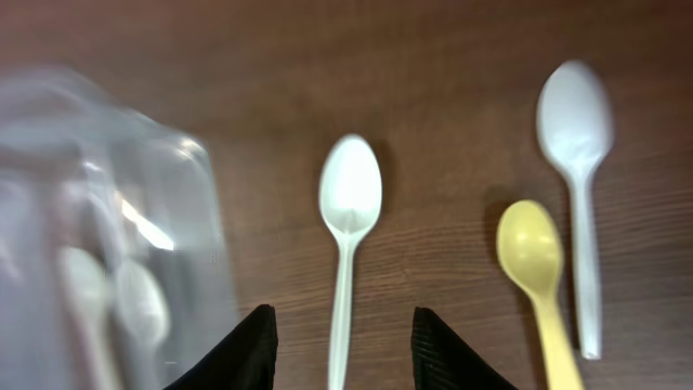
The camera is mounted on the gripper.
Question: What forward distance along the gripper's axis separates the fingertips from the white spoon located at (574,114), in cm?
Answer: 13.0 centimetres

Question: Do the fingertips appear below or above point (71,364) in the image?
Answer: above

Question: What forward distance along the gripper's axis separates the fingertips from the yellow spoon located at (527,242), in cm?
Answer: 9.6 centimetres

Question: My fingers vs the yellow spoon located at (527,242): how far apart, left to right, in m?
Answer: right: 0.103 metres

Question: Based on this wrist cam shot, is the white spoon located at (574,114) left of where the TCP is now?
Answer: no

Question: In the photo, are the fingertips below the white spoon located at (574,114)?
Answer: yes

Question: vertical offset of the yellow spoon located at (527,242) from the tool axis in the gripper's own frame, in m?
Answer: down: 0.035 metres

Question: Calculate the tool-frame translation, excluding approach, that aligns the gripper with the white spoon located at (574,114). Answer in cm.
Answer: right: 13.2 centimetres / up: 3.0 centimetres

